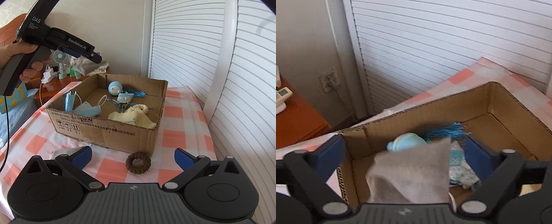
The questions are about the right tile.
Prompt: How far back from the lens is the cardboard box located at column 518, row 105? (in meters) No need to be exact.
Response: Roughly 0.31 m

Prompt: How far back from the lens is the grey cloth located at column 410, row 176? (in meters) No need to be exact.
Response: Roughly 0.13 m

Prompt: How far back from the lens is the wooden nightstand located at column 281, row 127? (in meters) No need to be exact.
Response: Roughly 0.50 m

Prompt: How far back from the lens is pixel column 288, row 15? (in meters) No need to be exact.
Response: Roughly 0.69 m

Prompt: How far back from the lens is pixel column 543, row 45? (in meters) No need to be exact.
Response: Roughly 0.42 m

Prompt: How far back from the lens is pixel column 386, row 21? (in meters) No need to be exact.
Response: Roughly 0.71 m

